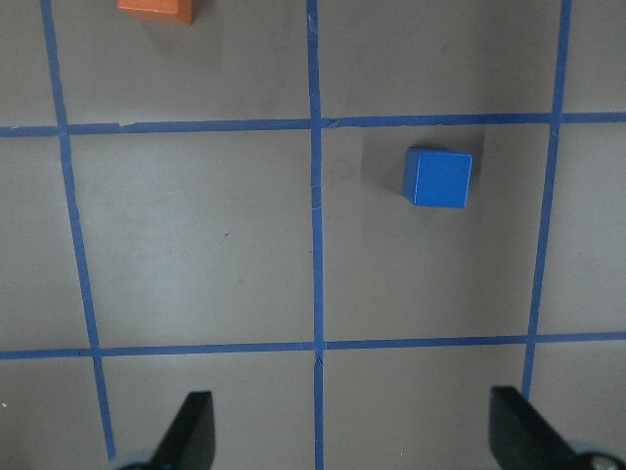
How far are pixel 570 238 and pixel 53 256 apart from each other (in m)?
0.542

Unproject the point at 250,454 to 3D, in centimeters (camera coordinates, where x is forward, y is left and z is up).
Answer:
(53.8, 7.6, -26.0)

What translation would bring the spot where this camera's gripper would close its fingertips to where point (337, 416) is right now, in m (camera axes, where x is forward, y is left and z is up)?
(0.368, -0.015, -0.153)

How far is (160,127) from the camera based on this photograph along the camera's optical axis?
44.3 cm

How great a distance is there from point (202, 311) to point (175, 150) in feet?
0.566

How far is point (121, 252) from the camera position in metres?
0.473

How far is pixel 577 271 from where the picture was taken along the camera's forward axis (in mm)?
489

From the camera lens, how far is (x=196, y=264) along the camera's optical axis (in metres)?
0.478

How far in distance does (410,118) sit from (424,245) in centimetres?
13.0

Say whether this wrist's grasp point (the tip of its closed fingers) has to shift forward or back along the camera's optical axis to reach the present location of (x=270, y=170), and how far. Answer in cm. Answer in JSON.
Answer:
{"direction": "forward", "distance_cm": 29.5}

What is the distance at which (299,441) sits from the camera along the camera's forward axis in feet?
1.756

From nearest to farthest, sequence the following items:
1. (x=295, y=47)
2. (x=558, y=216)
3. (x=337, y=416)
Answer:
(x=295, y=47)
(x=558, y=216)
(x=337, y=416)

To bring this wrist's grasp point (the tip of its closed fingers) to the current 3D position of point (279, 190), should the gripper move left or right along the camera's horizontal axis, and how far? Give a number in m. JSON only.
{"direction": "left", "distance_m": 0.048}

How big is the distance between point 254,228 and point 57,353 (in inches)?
10.35

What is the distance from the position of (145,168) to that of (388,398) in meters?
0.365

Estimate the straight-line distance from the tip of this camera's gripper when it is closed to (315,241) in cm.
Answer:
31.9

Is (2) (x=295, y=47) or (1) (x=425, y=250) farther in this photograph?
(1) (x=425, y=250)

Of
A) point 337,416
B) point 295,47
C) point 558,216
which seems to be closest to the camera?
point 295,47

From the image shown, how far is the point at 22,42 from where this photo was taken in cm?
42.1

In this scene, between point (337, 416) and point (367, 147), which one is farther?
point (337, 416)

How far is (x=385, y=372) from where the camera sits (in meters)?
0.515

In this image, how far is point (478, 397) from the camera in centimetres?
52.5

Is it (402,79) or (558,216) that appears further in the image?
(558,216)

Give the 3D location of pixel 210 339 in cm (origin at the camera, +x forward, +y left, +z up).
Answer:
(50.0, 11.5, -11.4)

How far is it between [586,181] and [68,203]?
52.7 cm

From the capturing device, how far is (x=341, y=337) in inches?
19.79

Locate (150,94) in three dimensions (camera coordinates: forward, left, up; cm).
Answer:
(43.5, 15.8, 13.4)
